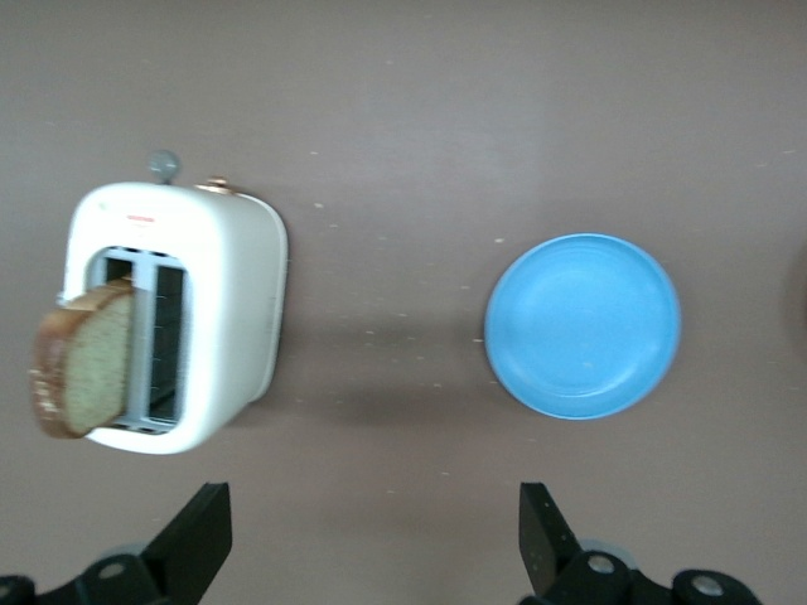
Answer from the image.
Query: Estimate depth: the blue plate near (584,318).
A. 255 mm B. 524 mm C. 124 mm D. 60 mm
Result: B.
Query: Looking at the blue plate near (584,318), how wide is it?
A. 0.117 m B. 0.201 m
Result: B.
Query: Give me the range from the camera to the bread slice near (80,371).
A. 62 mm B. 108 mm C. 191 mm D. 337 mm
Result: D.
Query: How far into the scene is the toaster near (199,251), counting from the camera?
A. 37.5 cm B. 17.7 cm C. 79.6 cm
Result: A.
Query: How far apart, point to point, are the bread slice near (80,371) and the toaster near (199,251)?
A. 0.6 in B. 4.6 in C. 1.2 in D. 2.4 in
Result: B.
